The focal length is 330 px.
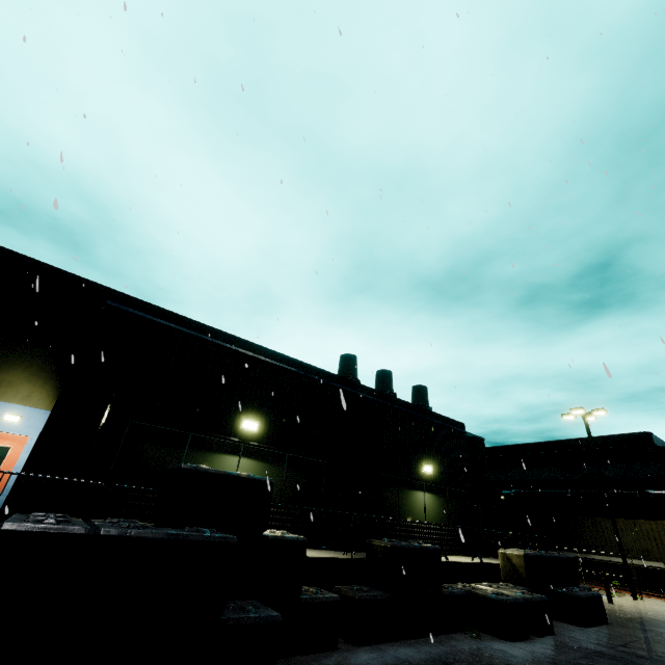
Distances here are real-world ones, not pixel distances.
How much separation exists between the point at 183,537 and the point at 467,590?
8.66m

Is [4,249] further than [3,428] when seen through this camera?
Yes

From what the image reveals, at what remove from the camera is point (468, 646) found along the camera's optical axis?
24.5 ft

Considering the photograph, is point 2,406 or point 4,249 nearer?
point 2,406

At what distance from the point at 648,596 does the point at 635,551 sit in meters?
4.94

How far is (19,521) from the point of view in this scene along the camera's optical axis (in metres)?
4.11

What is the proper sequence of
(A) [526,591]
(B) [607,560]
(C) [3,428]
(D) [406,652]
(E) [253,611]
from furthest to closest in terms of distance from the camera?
(B) [607,560] > (C) [3,428] > (A) [526,591] > (D) [406,652] > (E) [253,611]

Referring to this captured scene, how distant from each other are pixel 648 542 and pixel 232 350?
30115 millimetres

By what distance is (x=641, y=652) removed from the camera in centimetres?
846

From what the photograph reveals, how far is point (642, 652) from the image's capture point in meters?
8.47

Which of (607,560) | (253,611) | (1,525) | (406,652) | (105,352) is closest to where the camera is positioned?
(1,525)

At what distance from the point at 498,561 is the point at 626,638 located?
368 centimetres

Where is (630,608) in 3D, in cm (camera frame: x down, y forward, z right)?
(1220, 1470, 1316)

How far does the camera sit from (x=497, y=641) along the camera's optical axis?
8.07m

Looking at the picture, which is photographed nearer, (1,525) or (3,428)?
(1,525)

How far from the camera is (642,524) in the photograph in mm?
22672

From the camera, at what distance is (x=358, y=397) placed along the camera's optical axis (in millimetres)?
12555

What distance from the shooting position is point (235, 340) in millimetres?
18516

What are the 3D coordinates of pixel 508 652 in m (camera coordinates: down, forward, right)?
(7.13, 7.42, 3.93)

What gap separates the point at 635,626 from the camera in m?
11.3

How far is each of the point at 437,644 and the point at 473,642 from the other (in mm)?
1085

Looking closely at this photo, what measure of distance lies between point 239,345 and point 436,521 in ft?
41.8

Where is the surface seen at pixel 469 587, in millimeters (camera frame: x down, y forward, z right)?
(7444, 9703, 3987)
